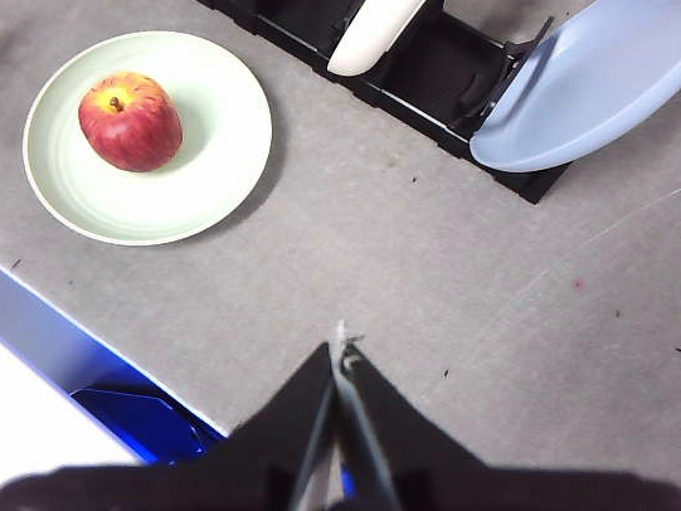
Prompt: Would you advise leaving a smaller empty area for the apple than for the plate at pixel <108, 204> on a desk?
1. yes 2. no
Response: 1. yes

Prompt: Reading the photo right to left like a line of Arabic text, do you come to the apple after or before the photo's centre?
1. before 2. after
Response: 2. after

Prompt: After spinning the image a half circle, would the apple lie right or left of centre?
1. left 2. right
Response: 2. right

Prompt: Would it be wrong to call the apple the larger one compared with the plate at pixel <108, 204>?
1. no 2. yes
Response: 2. yes

